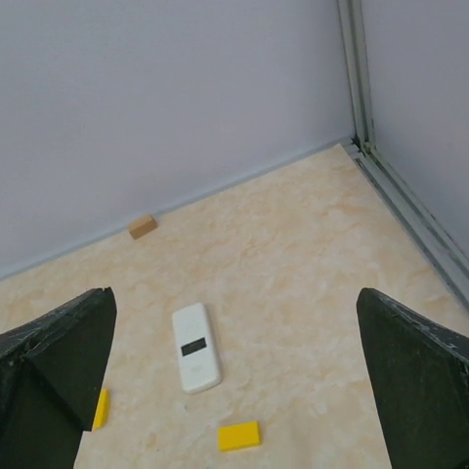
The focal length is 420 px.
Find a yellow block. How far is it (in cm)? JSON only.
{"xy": [238, 435], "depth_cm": 50.0}
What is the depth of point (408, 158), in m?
0.685
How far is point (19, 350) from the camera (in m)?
0.088
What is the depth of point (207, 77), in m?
0.706
